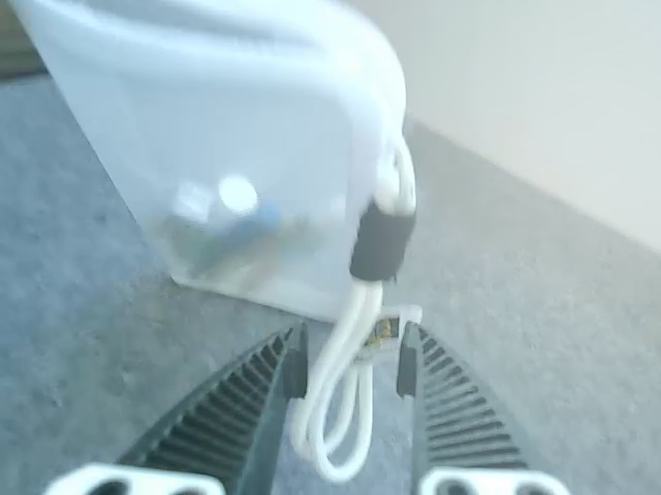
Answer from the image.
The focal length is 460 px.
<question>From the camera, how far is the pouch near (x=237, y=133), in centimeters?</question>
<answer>15.9 centimeters</answer>
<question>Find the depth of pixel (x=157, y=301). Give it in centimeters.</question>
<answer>28.2 centimeters</answer>
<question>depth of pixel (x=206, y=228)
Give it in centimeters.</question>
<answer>22.2 centimeters</answer>
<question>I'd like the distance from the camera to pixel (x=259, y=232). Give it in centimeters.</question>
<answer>21.6 centimeters</answer>
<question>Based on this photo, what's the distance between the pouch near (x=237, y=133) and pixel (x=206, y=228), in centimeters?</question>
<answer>7.6 centimeters</answer>
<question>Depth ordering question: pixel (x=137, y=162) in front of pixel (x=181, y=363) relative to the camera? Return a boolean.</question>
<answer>True</answer>
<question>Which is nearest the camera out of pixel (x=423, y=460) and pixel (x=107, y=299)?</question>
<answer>Pixel (x=423, y=460)</answer>
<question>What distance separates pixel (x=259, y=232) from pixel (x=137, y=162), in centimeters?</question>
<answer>5.9 centimeters</answer>
